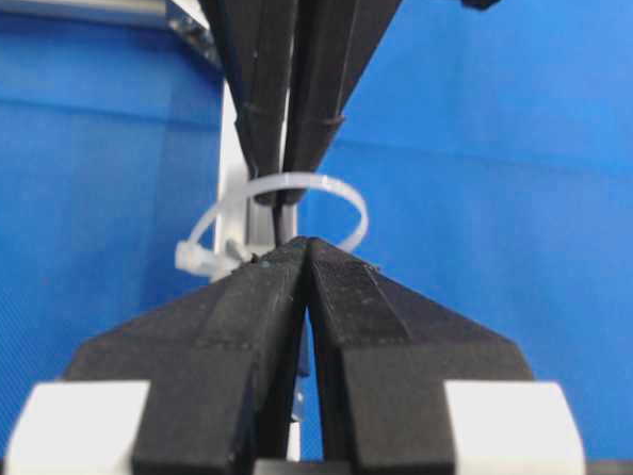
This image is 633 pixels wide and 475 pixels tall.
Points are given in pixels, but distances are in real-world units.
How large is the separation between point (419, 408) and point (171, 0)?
0.956 feet

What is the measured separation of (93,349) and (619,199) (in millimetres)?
304

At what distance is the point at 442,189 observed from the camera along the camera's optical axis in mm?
307

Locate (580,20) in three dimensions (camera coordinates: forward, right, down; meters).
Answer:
(0.409, 0.158, -0.130)

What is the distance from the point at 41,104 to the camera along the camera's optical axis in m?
0.291

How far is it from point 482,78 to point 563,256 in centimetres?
11.2

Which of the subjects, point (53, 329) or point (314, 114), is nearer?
point (314, 114)

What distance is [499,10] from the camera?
39.8 centimetres

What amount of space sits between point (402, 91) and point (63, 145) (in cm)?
16.4

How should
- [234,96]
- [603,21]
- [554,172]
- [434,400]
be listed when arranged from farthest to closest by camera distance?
1. [603,21]
2. [554,172]
3. [234,96]
4. [434,400]

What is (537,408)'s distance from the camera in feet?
0.214

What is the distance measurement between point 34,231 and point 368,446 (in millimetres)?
222

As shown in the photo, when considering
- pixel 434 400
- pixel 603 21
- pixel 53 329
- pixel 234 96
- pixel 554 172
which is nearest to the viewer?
pixel 434 400

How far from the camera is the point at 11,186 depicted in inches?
10.36

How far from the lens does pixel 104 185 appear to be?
272mm

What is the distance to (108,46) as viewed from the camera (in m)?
0.320

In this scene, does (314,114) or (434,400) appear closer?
(434,400)

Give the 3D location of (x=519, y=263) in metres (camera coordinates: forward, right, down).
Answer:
(0.290, 0.086, 0.011)

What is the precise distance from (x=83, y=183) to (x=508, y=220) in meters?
0.183

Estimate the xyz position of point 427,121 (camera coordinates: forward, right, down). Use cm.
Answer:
(33.1, 5.4, -5.6)

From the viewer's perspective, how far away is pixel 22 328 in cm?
23.0

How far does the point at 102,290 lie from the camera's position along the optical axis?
0.803ft

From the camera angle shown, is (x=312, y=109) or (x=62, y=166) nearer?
(x=312, y=109)
